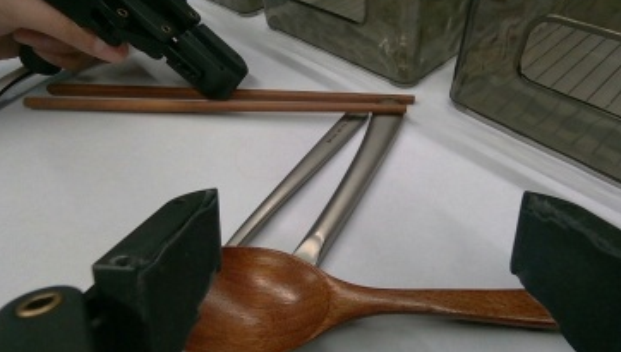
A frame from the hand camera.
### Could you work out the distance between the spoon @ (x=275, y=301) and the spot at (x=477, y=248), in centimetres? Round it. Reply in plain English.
The estimated distance from the spot at (x=477, y=248) to the spoon @ (x=275, y=301) is 8 cm.

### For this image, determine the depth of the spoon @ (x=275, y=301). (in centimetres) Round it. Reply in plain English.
Measured from the camera, the spoon @ (x=275, y=301) is 13 cm away.

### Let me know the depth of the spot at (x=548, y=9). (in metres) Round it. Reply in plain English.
The range from the camera to the spot at (x=548, y=9) is 0.15 m.

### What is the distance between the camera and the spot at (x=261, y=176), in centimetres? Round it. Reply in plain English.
From the viewpoint of this photo, the spot at (x=261, y=176) is 19 cm away.

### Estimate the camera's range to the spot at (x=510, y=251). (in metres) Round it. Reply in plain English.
The depth of the spot at (x=510, y=251) is 0.15 m.

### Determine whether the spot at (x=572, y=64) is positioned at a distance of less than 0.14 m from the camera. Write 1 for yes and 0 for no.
0

